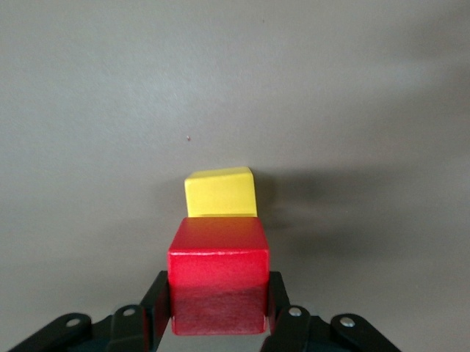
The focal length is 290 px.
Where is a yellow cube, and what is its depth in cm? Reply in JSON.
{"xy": [221, 192], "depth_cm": 19.9}
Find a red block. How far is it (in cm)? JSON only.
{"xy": [218, 275], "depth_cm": 14.5}
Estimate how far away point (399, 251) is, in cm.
26.6
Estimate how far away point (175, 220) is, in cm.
25.6
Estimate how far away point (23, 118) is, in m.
0.238
